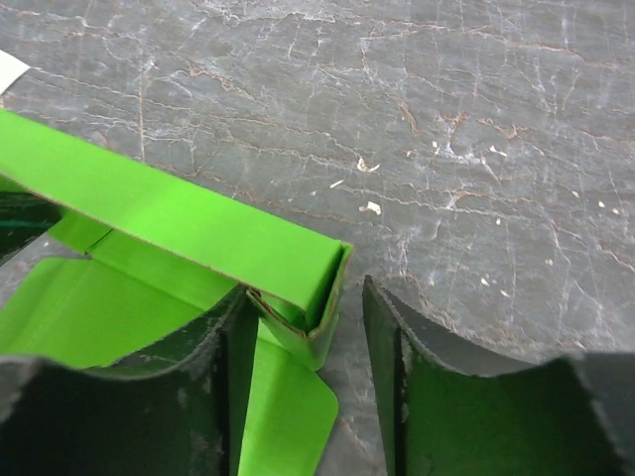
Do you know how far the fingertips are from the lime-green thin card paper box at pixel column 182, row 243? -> 5.8 cm
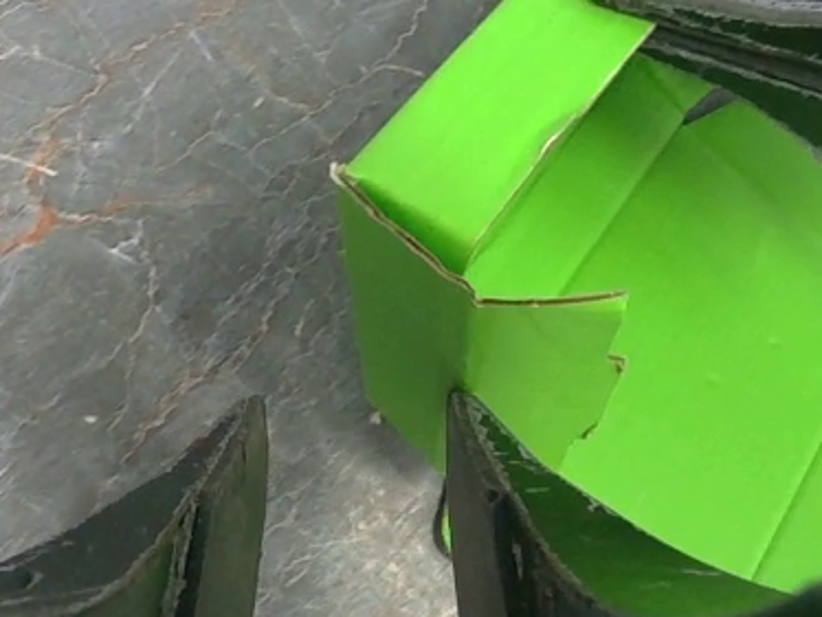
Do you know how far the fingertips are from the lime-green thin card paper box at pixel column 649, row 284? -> 11.0 cm
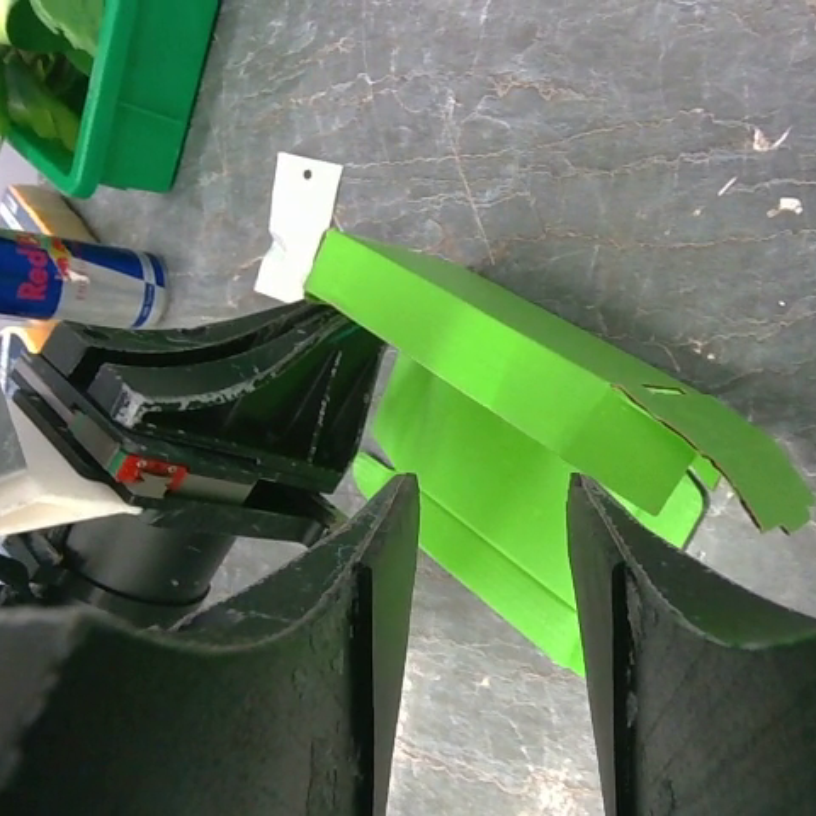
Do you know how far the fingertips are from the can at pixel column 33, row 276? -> 35.9 cm
